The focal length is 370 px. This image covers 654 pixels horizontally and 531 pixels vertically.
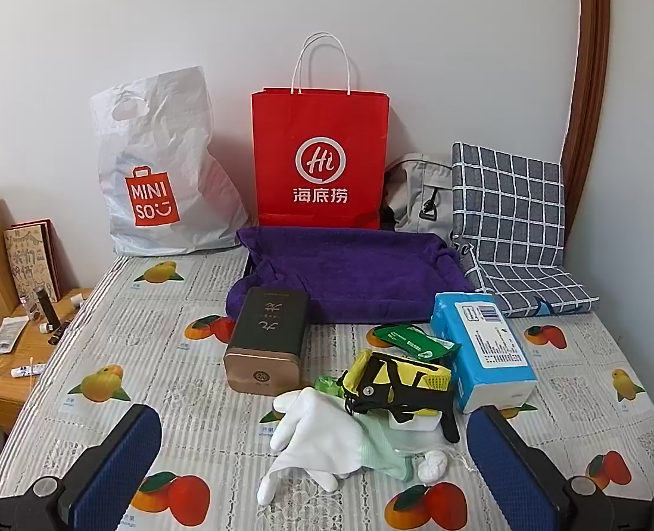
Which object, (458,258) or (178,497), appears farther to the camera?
(458,258)

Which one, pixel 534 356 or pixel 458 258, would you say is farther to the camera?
pixel 458 258

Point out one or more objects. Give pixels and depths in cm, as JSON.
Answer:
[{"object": "blue tissue pack", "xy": [485, 348], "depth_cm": 38.7}, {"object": "dark tin box", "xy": [267, 339], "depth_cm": 38.0}, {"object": "purple fabric bin", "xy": [351, 274], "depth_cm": 59.3}, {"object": "white glove", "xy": [314, 435], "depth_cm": 30.8}, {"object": "small white ball", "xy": [432, 466], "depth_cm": 30.0}, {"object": "fruit-print table", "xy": [201, 425], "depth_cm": 34.4}]

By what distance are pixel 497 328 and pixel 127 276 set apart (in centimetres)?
58.0

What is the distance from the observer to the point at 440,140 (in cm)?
72.9

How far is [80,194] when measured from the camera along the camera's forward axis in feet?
2.325

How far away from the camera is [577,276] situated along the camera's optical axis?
75.5 centimetres

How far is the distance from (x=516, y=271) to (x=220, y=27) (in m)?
0.722

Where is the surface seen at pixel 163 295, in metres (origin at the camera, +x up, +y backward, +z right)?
(-0.043, -0.529, -0.254)

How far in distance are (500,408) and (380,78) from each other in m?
0.614

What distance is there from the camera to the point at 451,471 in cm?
31.3

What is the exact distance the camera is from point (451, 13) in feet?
1.913

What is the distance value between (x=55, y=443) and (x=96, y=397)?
0.267 feet

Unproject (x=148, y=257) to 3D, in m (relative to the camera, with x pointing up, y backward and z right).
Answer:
(0.021, -0.619, -0.328)

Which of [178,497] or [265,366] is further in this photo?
[265,366]

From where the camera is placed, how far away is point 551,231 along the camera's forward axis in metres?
0.632

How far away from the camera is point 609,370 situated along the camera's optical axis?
43.3 cm

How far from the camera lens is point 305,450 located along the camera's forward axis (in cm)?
29.6
